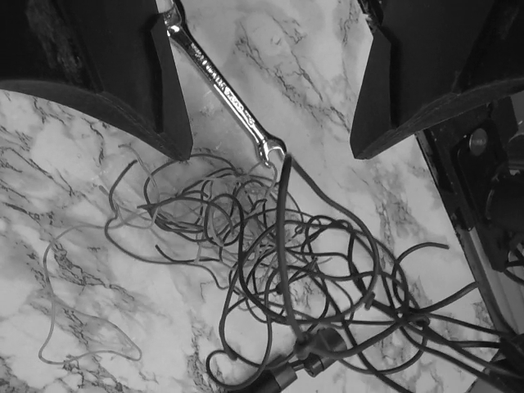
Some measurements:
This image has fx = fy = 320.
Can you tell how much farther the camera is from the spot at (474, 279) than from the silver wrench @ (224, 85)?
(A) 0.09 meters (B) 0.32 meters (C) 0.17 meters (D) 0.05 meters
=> (C)
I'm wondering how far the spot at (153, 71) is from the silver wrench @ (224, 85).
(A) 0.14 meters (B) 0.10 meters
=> (A)
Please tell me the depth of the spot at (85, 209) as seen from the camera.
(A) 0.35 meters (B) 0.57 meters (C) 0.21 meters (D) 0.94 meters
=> (C)
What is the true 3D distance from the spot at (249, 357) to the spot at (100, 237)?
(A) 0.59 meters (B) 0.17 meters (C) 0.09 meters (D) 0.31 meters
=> (B)
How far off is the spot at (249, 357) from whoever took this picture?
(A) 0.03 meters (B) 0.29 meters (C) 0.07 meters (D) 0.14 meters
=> (B)
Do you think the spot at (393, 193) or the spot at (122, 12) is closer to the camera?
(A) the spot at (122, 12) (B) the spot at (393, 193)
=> (A)
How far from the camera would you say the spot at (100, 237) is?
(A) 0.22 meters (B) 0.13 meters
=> (A)
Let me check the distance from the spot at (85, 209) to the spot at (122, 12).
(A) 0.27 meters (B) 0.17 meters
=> (B)
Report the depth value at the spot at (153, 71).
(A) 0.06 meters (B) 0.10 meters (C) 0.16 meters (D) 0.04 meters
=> (B)
